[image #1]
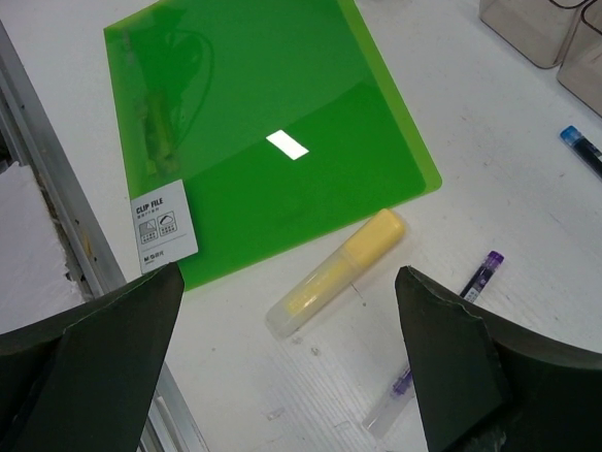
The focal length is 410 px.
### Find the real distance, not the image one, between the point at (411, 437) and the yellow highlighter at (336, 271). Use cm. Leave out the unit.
11.5

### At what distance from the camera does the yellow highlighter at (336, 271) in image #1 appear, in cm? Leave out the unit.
28.1

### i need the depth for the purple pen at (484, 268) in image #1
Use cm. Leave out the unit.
26.1

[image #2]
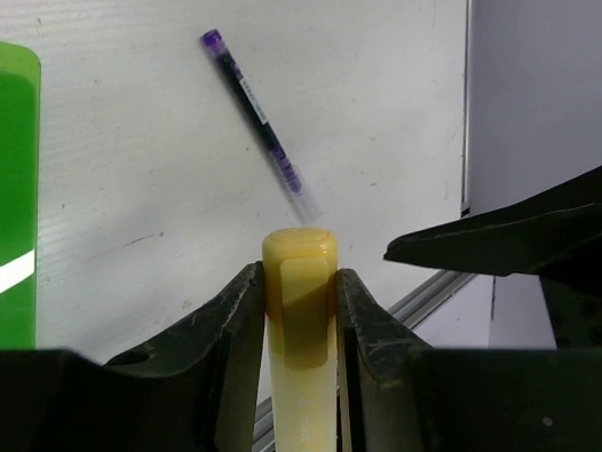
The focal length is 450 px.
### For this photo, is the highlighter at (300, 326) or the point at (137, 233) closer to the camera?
highlighter at (300, 326)

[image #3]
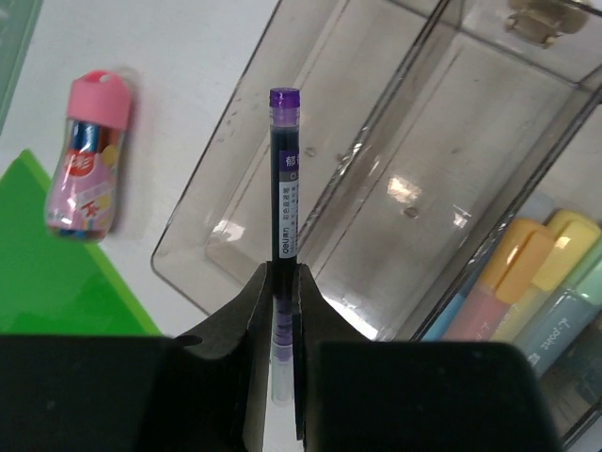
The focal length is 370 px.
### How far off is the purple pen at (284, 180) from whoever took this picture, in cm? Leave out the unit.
12.1

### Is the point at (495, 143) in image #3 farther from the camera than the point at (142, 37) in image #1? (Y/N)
N

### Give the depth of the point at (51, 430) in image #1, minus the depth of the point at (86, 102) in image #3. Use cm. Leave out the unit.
-19.8

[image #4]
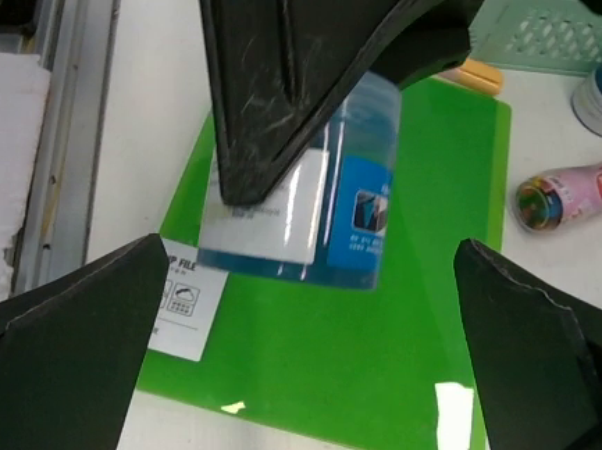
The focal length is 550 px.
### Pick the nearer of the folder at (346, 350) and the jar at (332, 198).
jar

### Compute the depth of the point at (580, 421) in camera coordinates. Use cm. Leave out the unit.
7.7

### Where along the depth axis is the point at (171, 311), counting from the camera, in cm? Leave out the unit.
35.3

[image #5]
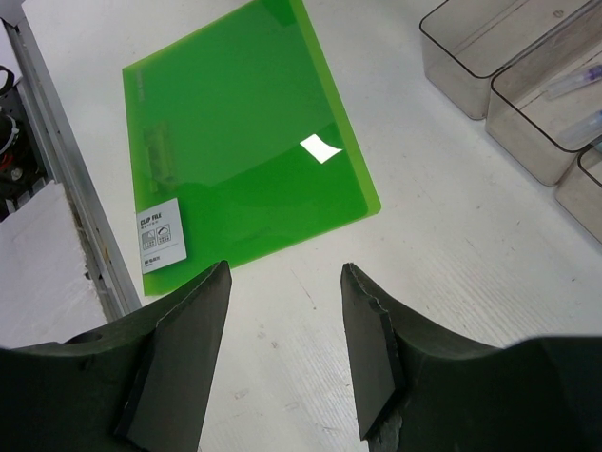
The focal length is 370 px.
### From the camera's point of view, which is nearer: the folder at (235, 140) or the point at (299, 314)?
point at (299, 314)

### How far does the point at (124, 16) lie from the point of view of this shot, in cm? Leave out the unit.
54.5

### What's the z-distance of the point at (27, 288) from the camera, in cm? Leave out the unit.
45.4

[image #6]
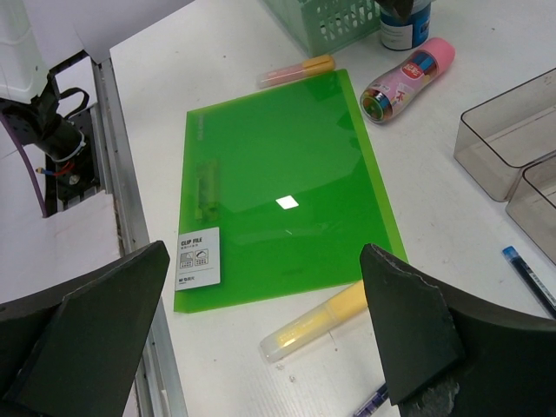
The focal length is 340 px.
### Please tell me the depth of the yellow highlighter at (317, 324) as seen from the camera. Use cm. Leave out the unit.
31.2

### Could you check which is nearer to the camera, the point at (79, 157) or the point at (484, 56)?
point at (484, 56)

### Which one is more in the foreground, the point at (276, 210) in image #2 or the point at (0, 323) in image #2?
point at (0, 323) in image #2

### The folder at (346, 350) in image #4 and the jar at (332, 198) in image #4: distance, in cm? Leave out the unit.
22.4

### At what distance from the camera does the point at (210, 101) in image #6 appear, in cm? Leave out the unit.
54.4

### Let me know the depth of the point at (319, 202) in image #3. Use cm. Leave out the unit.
23.4

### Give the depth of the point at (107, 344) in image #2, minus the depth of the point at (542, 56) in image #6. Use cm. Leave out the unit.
-16.0

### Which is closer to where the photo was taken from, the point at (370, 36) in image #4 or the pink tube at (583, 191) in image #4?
point at (370, 36) in image #4

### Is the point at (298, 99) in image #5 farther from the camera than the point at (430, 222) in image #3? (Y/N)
Y

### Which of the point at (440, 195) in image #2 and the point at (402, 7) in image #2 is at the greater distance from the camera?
point at (440, 195) in image #2

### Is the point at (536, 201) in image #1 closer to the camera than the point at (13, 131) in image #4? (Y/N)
Y

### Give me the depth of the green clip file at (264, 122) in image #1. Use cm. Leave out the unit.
35.2

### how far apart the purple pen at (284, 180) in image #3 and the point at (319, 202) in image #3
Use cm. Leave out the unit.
11.4

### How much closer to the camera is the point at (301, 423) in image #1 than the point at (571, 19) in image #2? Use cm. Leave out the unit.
13.4

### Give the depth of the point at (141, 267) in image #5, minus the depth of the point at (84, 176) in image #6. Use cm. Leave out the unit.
-15.5

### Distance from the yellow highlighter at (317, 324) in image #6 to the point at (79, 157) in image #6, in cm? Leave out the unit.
48.4

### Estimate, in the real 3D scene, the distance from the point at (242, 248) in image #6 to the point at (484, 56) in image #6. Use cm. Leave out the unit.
38.7

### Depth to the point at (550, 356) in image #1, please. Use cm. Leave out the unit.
6.9

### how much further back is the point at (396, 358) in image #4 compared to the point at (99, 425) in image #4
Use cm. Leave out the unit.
25.7

